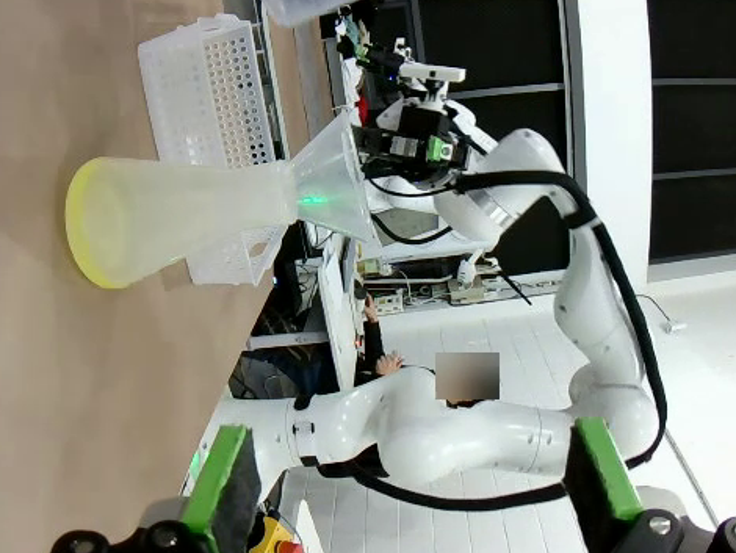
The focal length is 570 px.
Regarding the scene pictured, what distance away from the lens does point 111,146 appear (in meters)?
0.454

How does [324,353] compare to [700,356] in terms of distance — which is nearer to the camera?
[324,353]

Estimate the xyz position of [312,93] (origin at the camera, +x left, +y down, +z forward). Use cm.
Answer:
(23.3, -74.2, 221.9)

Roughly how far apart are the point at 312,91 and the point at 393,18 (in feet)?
7.537

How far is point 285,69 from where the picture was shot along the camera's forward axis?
1.781m

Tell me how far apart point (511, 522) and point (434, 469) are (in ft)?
7.868

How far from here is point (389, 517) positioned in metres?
2.998

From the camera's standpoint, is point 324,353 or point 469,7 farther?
point 469,7

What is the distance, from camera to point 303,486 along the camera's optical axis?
3299mm

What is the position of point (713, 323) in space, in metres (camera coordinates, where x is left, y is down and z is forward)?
(-2.833, 0.392, 4.060)

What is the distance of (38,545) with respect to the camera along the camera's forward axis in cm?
28.1

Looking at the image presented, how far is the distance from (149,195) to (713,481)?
3.439 metres

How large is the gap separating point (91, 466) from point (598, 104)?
439.5cm

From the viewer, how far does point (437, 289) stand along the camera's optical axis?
16.875ft

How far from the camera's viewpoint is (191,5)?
0.659 meters

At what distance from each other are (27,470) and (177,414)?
0.768 ft

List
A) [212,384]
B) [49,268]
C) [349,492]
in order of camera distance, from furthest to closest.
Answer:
[349,492] > [212,384] > [49,268]

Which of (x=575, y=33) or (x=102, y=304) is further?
(x=575, y=33)

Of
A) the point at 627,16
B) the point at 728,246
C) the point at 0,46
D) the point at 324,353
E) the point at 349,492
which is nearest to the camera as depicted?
the point at 0,46

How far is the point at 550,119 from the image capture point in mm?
4389

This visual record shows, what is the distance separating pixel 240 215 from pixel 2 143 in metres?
0.172

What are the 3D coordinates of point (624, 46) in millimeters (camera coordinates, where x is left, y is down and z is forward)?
(-1927, -1771, 3774)

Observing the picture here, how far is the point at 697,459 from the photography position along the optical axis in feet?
9.574
